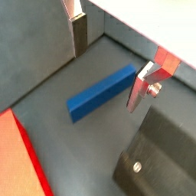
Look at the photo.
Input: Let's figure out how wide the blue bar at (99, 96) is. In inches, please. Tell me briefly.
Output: The breadth of the blue bar at (99, 96) is about 1.5 in.
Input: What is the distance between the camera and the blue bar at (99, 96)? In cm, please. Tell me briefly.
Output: Seen from the camera, the blue bar at (99, 96) lies at a depth of 22.7 cm.
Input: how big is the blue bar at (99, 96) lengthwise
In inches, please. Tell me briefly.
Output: The longest visible dimension of the blue bar at (99, 96) is 5.9 in.
